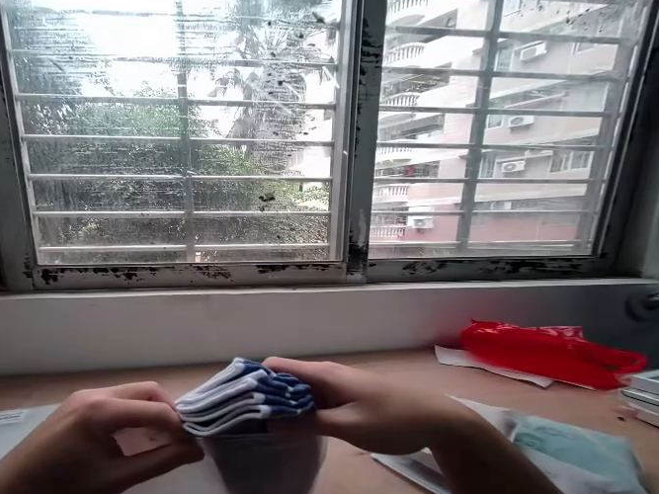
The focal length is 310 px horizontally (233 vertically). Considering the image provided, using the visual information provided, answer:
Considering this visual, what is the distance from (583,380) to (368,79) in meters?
0.89

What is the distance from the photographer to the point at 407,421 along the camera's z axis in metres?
0.20

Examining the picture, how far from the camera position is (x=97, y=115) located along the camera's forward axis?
13.817 feet

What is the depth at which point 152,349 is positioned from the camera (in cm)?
62.0

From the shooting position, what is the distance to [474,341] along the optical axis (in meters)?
0.74

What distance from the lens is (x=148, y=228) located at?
62.4cm

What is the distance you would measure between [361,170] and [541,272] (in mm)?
716

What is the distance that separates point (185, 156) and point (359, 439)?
703 millimetres

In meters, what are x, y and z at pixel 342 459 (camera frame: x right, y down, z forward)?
(0.018, 0.359, 0.386)

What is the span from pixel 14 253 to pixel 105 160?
0.34 meters

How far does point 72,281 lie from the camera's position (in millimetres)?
558

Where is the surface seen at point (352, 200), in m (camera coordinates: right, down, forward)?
(0.043, -0.143, 0.792)

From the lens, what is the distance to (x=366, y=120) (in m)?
0.77

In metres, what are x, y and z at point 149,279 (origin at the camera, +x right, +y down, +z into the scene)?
(-0.401, 0.095, 0.618)

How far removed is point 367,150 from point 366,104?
12.1 cm

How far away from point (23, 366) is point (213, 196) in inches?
25.21

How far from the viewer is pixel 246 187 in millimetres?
701

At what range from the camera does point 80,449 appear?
0.12m
